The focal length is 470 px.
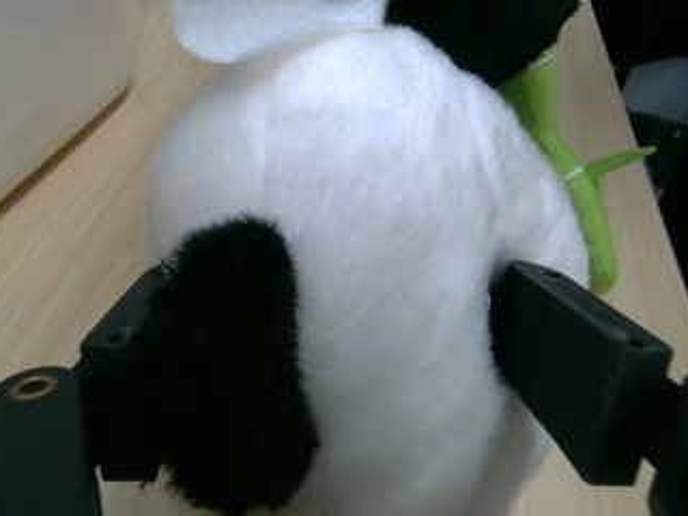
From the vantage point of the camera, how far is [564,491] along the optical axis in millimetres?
170

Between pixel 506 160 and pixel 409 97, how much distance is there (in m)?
0.039

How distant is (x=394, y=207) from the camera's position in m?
0.078

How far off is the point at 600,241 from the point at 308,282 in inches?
4.42

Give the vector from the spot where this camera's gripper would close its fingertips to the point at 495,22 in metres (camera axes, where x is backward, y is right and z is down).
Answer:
(-0.015, 0.039, -0.070)

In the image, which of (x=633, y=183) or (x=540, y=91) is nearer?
(x=540, y=91)

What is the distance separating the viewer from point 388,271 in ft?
0.253

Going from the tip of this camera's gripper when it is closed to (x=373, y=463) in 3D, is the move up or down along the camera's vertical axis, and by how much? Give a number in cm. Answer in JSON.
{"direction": "down", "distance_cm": 2.9}

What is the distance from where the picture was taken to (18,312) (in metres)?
0.193

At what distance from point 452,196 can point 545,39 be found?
0.078 m

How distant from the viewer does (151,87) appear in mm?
303

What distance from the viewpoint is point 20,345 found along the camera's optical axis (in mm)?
184

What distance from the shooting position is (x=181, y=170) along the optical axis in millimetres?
95

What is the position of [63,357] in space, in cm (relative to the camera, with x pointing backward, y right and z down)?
(-18.2, -11.6, 4.1)

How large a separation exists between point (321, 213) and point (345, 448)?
0.040m

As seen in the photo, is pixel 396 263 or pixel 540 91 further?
pixel 540 91

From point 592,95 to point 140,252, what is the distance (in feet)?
1.011

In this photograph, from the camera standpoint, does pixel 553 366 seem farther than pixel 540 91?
No

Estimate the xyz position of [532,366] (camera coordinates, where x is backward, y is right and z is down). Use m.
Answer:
(-0.086, 0.034, 0.020)

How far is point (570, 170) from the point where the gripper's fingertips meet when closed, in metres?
0.079

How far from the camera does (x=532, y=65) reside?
0.133 metres

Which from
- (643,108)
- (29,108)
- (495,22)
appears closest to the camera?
(495,22)

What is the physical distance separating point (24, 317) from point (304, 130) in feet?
0.597

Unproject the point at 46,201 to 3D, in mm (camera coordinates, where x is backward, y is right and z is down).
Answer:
(-234, -158, -30)

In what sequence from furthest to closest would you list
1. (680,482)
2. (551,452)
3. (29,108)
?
(29,108) → (551,452) → (680,482)

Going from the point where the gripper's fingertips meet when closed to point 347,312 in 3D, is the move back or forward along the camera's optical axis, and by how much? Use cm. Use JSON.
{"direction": "back", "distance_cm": 3.8}

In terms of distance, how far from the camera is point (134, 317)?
7.3cm
